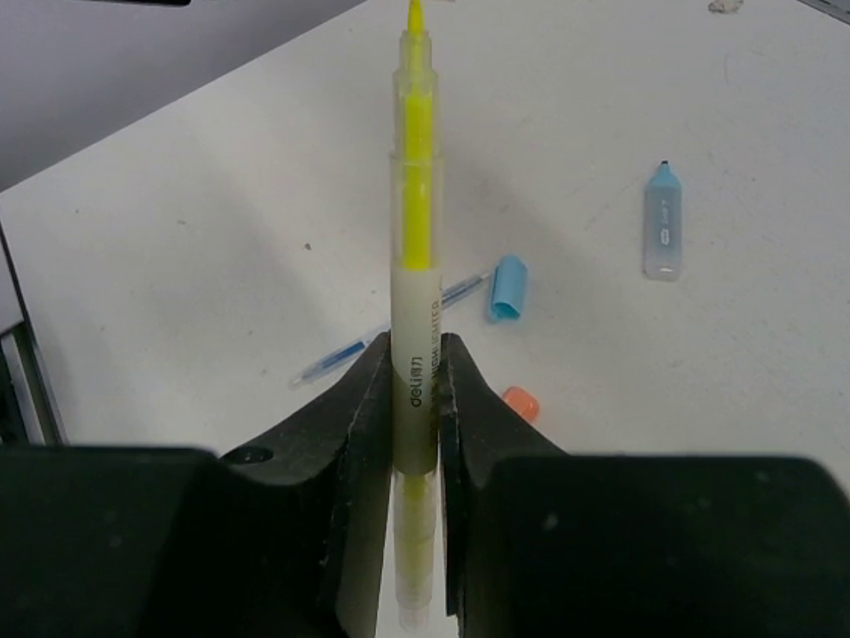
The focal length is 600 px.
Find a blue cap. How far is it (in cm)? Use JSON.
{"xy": [509, 285], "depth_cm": 39.6}
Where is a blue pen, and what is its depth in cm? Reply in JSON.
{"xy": [328, 364], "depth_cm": 40.1}
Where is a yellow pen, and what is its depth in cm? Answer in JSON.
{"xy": [415, 206], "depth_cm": 10.5}
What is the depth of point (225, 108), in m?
0.563
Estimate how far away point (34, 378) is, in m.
0.432
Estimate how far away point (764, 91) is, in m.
0.482
